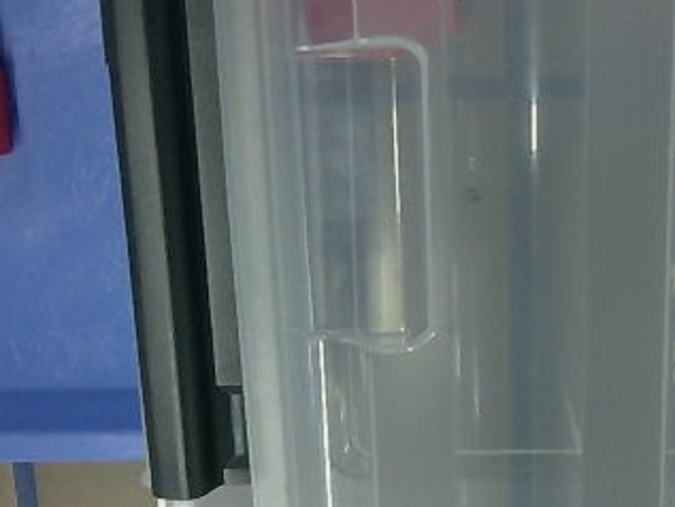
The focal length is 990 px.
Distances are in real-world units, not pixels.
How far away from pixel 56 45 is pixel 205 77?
198mm

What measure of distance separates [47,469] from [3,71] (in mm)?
185

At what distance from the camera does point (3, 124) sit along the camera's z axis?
0.44 meters

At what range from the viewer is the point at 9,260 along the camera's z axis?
18.13 inches

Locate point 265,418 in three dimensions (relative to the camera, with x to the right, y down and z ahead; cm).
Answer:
(-2.0, 4.6, 27.8)

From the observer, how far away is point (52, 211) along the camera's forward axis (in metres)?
0.45

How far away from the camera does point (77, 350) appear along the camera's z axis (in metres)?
0.47

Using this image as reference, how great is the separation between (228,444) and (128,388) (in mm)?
194

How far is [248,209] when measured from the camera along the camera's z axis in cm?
26.1

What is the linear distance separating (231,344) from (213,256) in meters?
0.03

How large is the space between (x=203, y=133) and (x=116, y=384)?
0.765ft

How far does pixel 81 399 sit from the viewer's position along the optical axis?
466mm

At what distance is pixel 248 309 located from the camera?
27.2 centimetres

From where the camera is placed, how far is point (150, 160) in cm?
26.2

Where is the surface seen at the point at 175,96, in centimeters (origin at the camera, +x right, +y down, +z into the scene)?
(-4.1, -4.0, 26.1)

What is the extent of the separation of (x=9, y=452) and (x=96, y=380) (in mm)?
48

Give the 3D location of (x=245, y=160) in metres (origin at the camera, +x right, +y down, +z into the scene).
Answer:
(-0.023, -0.024, 0.256)

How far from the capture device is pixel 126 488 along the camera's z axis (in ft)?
1.58
